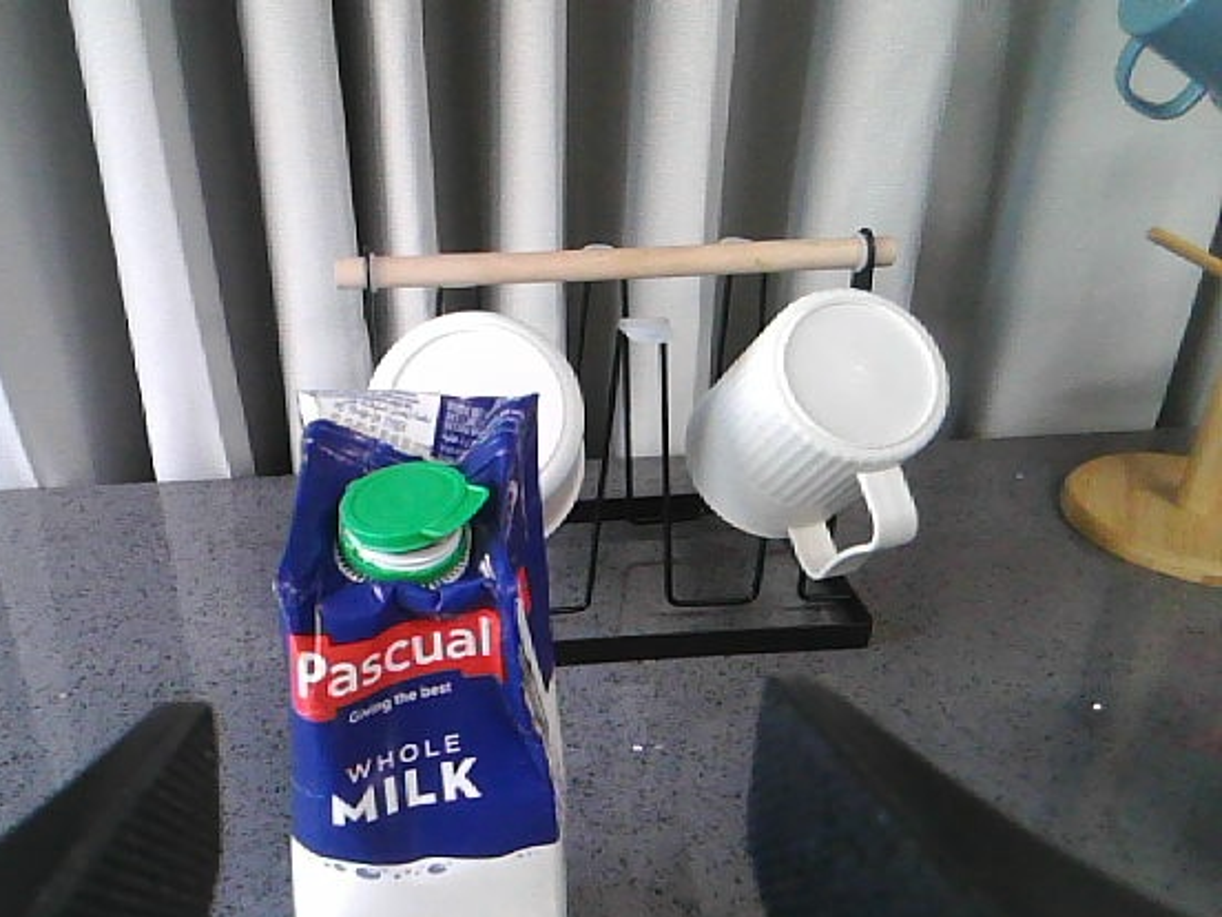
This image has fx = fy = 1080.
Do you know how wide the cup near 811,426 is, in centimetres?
Around 11.2 cm.
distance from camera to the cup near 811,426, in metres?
Around 0.413 m.
